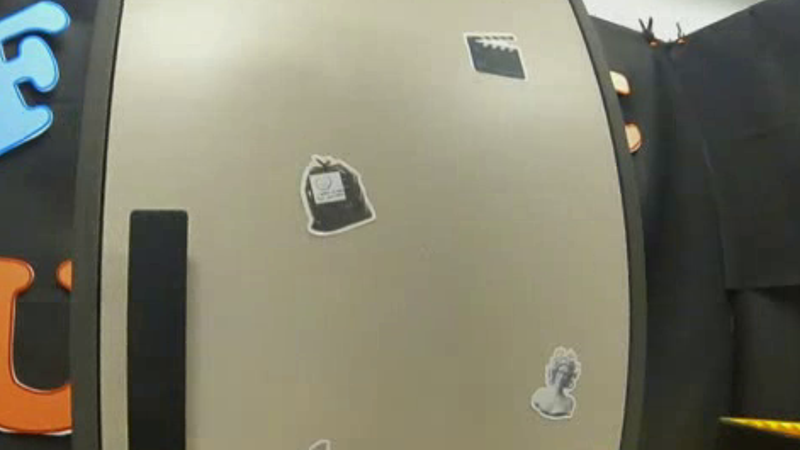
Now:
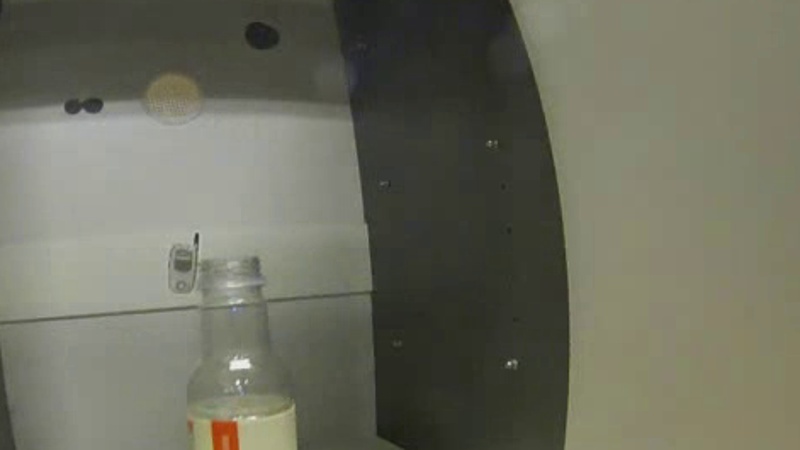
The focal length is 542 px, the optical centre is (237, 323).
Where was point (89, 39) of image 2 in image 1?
hidden
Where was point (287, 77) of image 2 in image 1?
hidden
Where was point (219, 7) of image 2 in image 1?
hidden
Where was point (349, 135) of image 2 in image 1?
hidden
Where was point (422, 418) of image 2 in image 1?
out of view
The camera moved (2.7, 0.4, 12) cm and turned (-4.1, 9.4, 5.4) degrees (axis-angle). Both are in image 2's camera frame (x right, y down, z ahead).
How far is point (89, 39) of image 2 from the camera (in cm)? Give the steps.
In image 1: hidden, so can't triangulate
Depth by eye ~ 44.3 cm
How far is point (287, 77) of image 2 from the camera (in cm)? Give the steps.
In image 1: hidden, so can't triangulate
Depth by eye ~ 48.4 cm
